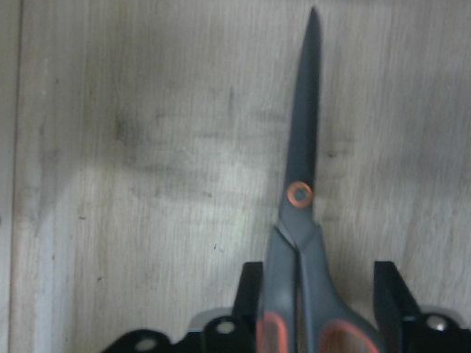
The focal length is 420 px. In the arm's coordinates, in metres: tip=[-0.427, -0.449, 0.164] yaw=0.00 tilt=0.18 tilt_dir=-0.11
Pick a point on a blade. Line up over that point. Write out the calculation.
Blade: at (302, 152)
Where the gripper would land: (312, 276)
Gap right in the picture ≈ 0.003 m
Gap up in the picture ≈ 0.045 m
Picture right, in the arm's axes = (cos(yaw), sin(yaw)) = (cos(0.00), sin(0.00)) = (1.000, 0.000)
Picture up, in the arm's axes = (-sin(yaw), cos(yaw)) = (0.000, 1.000)
Move = gap right × picture right + gap up × picture up = 0.003 × (1.000, 0.000) + 0.045 × (0.000, 1.000) = (0.003, 0.045) m
New position = tip + move = (-0.427, -0.449) + (0.003, 0.045) = (-0.424, -0.404) m
Distance to move = √(0.003² + 0.045²) = 0.045 m
Lined up before moving (within 0.02 m)? 0.045 ≥ 0.02, so no
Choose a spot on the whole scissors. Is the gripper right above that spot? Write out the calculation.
Whole scissors: at (295, 243)
Where the gripper would land: (312, 276)
Gap right in the picture ≈ -0.005 m
Gap up in the picture ≈ 0.011 m
Picture right, in the arm's axes = (cos(yaw), sin(yaw)) = (cos(0.00), sin(0.00)) = (1.000, 0.000)
Picture up, in the arm's axes = (-sin(yaw), cos(yaw)) = (0.000, 1.000)
Move = gap right × picture right + gap up × picture up = -0.005 × (1.000, 0.000) + 0.011 × (0.000, 1.000) = (-0.005, 0.011) m
New position = tip + move = (-0.427, -0.449) + (-0.005, 0.011) = (-0.432, -0.438) m
Distance to move = √((-0.005)² + 0.011²) = 0.012 m
Lined up (within 0.02 m)? 0.012 < 0.02, so yes
